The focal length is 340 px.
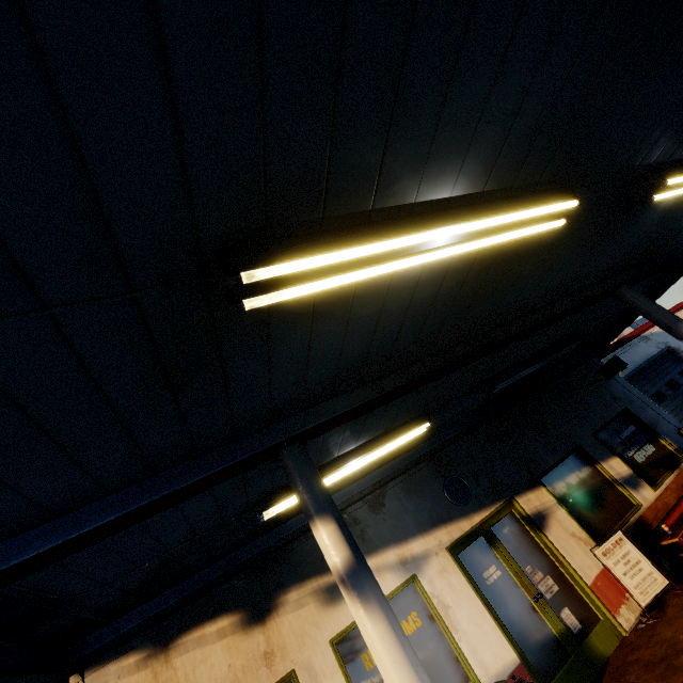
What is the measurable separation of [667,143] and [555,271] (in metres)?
1.53

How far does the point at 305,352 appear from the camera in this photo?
2.69 metres

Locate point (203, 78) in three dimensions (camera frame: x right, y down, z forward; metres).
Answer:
(-0.48, -0.92, 1.19)

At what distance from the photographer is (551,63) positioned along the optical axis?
195cm

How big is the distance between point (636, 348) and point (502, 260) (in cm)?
1288

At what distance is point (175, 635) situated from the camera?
499 cm

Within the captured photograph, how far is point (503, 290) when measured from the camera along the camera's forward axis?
3.88m

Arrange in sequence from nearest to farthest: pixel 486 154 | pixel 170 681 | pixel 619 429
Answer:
pixel 486 154 → pixel 170 681 → pixel 619 429

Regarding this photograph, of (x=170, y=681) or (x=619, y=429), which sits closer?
(x=170, y=681)

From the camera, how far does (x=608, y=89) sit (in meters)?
2.38

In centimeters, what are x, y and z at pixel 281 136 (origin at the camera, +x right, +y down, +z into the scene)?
(-26, -88, 146)

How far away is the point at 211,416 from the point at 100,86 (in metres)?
2.09

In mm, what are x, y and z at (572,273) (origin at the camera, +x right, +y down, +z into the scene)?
(3206, -940, 4738)

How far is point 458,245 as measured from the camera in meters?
2.43

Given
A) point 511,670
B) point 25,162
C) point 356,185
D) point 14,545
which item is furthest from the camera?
point 511,670

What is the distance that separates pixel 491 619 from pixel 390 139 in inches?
283

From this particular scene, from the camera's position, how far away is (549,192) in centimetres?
279

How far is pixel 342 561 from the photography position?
2.67 m

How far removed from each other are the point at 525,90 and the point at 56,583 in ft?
17.7

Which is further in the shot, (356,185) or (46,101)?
(356,185)

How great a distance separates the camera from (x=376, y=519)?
21.1 ft

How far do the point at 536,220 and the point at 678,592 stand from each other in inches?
291
